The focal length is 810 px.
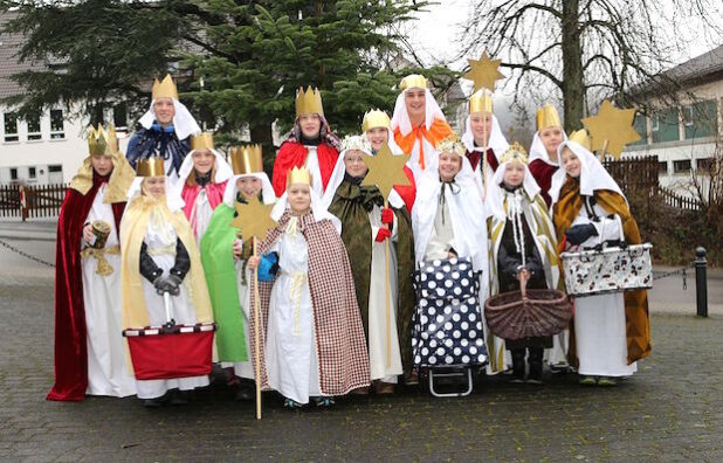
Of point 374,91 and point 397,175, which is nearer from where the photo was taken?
point 397,175

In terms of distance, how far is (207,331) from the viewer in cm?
638

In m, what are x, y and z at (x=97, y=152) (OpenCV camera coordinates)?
(-2.34, -0.70, 7.23)

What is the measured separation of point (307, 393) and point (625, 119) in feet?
12.5

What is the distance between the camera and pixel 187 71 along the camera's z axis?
17.2 metres

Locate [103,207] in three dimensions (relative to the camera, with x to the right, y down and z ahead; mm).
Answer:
(-2320, -216, 7324)

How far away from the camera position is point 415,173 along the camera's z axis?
7668 mm

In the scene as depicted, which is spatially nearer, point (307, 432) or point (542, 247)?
point (307, 432)

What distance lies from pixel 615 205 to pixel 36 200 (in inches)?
1366

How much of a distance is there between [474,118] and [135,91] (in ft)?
41.0

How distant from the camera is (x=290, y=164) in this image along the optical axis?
24.0 feet

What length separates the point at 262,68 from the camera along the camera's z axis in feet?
38.2

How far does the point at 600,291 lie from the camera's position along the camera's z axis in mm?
6699

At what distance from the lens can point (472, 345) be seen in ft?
22.1

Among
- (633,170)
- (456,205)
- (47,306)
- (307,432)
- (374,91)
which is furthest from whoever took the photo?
(633,170)

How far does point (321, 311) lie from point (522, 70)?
14.5 metres

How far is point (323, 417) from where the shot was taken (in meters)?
6.38

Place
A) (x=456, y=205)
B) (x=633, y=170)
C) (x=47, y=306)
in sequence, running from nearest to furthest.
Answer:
(x=456, y=205) < (x=47, y=306) < (x=633, y=170)

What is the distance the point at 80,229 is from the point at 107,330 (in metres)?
0.93

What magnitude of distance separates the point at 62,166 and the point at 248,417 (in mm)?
46825

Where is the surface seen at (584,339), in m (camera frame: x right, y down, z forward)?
(1.96, 0.95, 7.16)

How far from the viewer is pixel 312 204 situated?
264 inches

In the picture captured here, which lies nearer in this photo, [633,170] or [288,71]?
[288,71]
